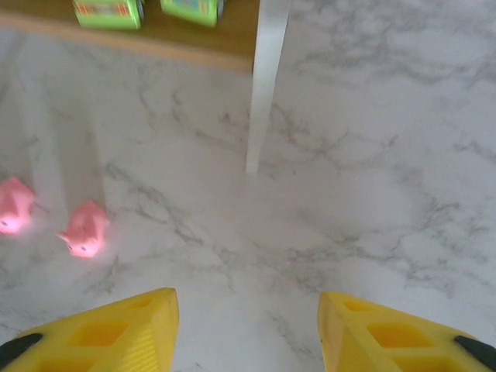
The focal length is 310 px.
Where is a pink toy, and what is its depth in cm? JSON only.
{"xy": [83, 236], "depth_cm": 25.8}
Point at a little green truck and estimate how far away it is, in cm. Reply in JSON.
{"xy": [94, 13], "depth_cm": 14.5}
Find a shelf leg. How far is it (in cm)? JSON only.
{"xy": [274, 26], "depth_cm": 12.5}
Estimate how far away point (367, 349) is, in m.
0.058
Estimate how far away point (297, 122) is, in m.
0.328
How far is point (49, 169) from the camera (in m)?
0.300
